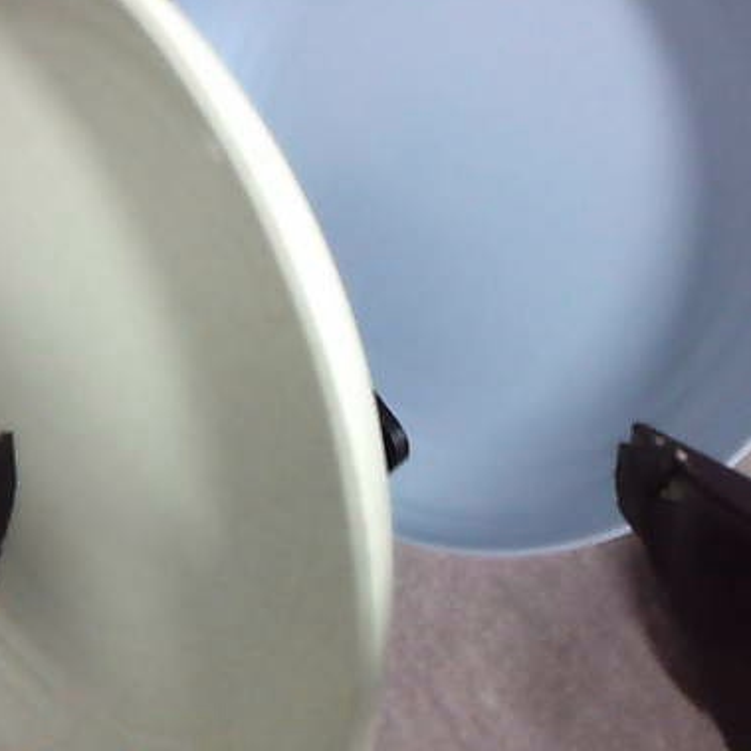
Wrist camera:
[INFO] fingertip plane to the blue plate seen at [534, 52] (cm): 12.7
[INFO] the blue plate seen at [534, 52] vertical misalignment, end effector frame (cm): up by 4.4
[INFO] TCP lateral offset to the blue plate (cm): right by 5.5
